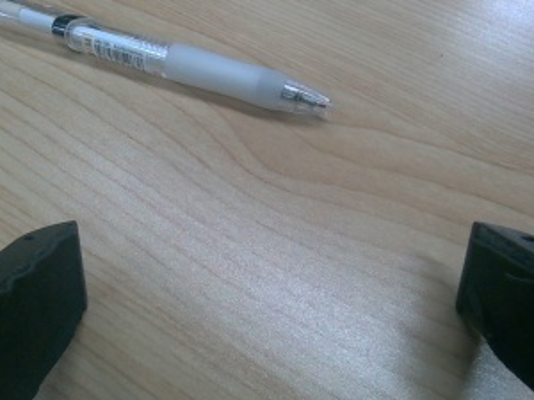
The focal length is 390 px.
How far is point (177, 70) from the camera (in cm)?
12.4
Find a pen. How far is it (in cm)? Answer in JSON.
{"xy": [175, 61], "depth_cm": 12.3}
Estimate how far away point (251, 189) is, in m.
0.112
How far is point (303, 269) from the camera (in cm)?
10.1
